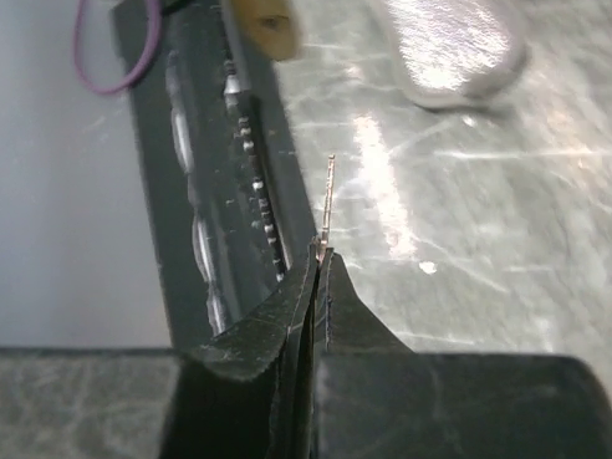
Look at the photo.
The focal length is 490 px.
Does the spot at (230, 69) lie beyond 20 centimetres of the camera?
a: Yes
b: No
a
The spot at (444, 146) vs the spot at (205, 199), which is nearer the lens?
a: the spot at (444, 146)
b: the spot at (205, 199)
a
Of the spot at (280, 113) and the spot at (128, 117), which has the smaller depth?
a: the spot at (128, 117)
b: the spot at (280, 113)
b
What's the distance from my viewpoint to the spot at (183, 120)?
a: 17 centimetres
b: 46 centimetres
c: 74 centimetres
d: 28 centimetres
b
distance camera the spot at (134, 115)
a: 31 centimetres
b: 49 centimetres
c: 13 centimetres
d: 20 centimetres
b
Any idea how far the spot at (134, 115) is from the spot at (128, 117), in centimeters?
1 centimetre
